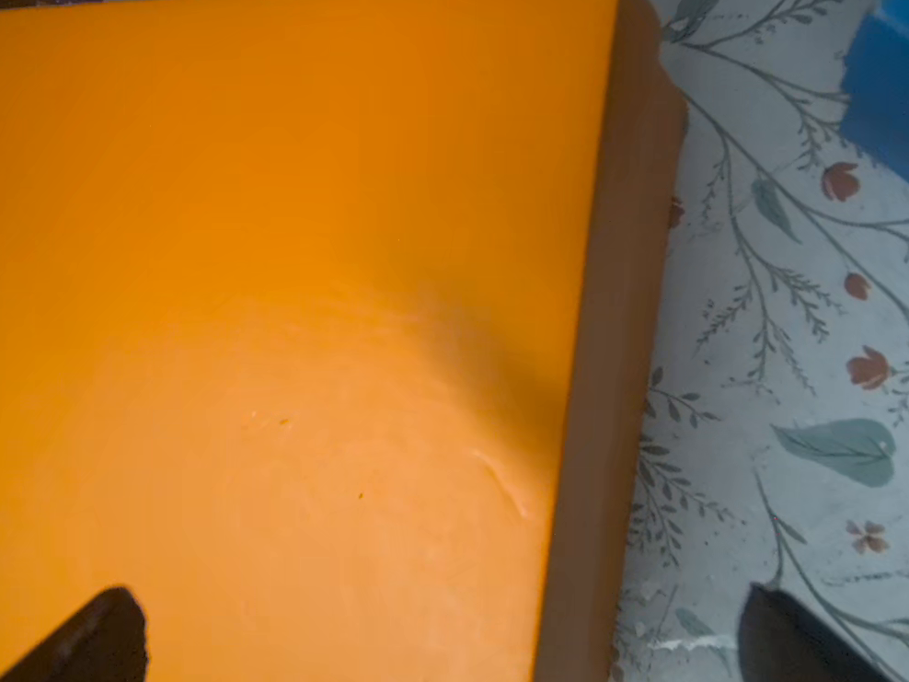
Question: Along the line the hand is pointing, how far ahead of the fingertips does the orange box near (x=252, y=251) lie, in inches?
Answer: 3.2in

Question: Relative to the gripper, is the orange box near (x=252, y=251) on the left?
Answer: yes

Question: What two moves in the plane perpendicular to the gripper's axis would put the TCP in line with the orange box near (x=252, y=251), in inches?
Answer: left 2.0in; up 0.9in

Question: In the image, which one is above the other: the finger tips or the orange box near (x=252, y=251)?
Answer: the orange box near (x=252, y=251)

